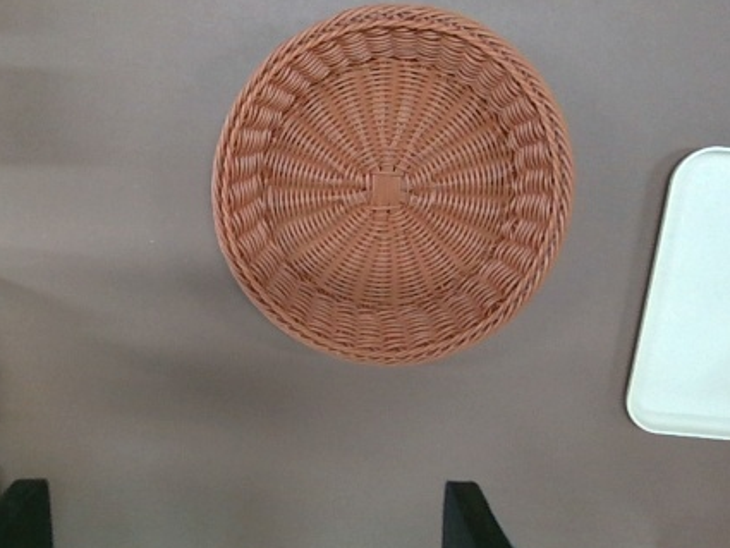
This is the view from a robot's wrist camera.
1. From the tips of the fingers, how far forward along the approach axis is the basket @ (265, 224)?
442 millimeters
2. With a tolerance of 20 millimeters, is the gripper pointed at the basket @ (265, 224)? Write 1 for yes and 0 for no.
0
